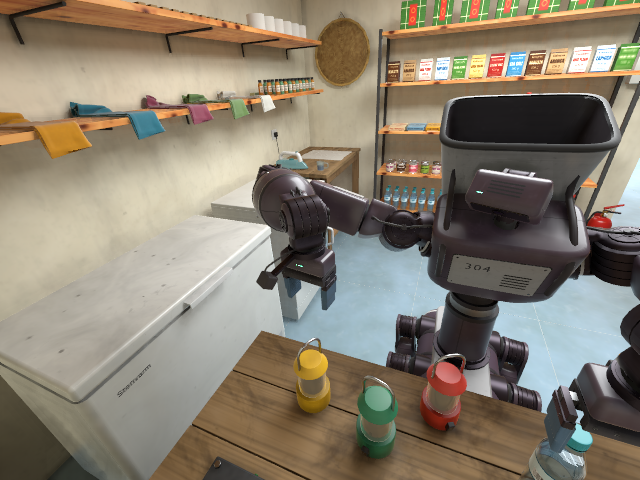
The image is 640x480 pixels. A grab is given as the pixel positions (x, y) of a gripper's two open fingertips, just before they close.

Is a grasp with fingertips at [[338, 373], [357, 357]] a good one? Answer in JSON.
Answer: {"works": false, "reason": "misses"}

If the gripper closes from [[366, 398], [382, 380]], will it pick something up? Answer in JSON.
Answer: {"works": true}

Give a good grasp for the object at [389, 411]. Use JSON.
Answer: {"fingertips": [[356, 393], [374, 374]]}

